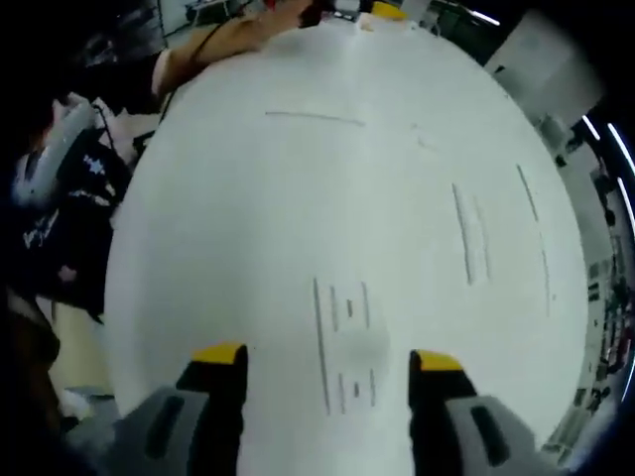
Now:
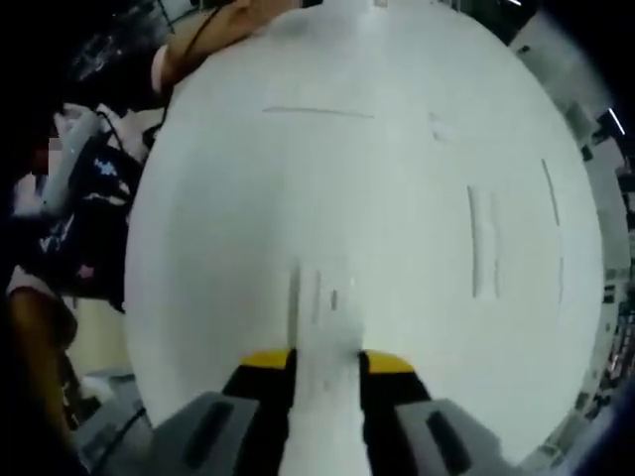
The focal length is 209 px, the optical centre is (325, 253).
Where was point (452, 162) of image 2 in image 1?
[436, 165]
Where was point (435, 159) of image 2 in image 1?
[420, 162]
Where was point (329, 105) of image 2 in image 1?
[323, 113]
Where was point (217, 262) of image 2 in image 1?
[211, 255]
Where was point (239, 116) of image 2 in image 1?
[237, 119]
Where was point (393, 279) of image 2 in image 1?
[391, 269]
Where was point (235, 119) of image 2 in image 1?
[233, 121]
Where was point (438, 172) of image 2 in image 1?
[423, 173]
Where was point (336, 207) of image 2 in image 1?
[333, 202]
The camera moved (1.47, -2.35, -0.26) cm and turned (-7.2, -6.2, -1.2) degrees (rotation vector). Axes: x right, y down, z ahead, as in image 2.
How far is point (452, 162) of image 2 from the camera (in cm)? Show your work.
In image 1: (436, 165)
Lens distortion: too large to triangulate
Depth by eye ≈ 15.6 cm
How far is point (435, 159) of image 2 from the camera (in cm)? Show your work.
In image 1: (420, 162)
Lens distortion: too large to triangulate
Depth by eye ≈ 15.5 cm
